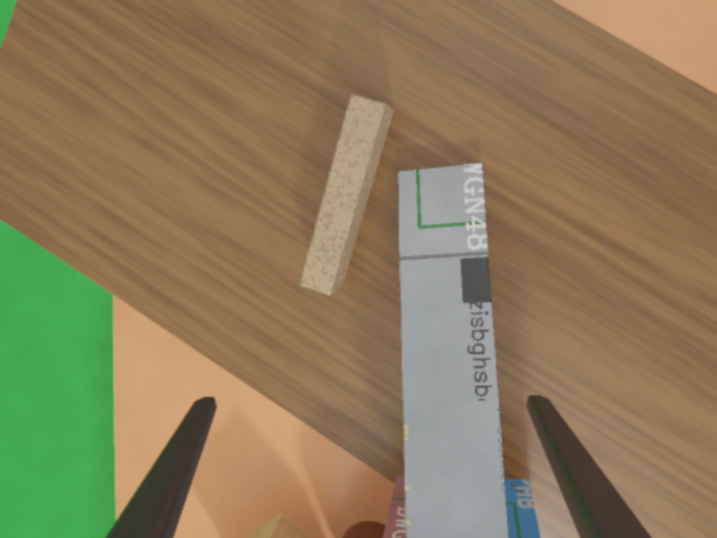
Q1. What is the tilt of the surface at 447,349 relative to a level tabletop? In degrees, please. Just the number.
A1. 25

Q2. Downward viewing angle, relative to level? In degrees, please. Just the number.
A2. 74

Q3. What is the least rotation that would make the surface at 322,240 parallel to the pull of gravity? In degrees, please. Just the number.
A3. 90

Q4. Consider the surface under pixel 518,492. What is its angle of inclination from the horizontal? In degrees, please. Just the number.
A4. 90

